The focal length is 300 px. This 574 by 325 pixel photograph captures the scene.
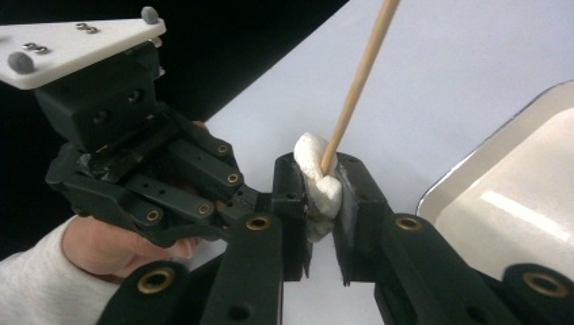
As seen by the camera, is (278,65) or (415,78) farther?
(278,65)

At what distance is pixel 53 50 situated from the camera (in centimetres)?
10.7

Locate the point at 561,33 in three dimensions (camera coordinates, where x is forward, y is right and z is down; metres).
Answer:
(0.226, 0.211, -0.099)

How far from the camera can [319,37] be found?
42.5 centimetres

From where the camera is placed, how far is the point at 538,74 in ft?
0.711

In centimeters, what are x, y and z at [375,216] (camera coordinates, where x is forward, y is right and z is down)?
(7.5, 2.3, 1.4)

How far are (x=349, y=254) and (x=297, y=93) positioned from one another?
0.310 meters

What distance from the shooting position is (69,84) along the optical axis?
115 mm

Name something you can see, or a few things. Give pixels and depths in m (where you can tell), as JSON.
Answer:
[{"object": "skewer", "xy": [360, 80]}, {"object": "white marshmallow", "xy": [319, 185], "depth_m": 0.092}]

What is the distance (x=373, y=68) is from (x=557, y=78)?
0.504 feet

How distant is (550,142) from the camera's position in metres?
0.184

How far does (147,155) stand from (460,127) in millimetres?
218

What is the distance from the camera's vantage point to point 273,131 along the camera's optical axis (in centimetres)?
35.1

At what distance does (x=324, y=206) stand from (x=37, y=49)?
4.54 inches

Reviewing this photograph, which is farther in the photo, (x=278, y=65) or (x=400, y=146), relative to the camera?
(x=278, y=65)

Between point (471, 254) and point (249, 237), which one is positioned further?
point (471, 254)

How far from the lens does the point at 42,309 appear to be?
20.8cm

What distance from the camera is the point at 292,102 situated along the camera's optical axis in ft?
1.191
